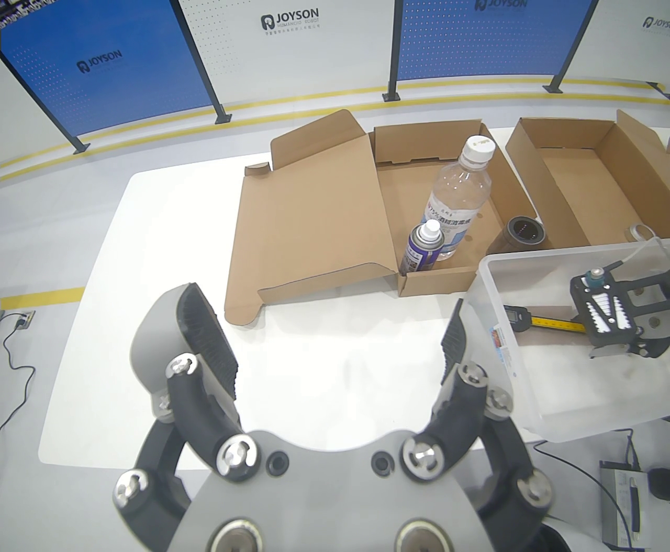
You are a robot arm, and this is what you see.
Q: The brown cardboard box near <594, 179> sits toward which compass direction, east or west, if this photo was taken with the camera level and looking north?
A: East.
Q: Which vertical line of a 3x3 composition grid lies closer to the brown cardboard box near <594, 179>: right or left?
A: Right.
